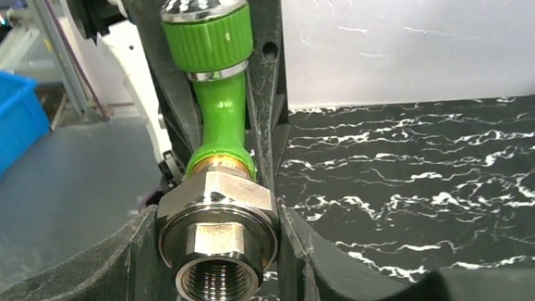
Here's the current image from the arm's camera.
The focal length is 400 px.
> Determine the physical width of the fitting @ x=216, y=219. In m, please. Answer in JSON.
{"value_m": 0.039}
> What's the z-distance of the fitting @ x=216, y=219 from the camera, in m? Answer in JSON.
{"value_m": 0.119}
